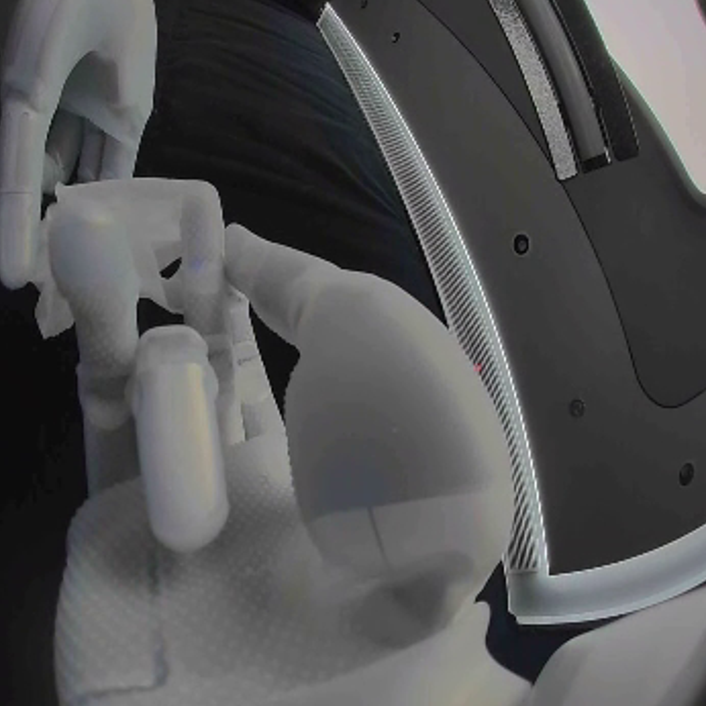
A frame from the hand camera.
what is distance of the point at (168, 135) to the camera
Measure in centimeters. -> 61.5
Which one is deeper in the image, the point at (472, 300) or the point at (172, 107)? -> point at (472, 300)
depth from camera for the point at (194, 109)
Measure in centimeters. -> 70.6
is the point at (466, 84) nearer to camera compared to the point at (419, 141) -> Yes
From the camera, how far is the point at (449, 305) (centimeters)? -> 145.7
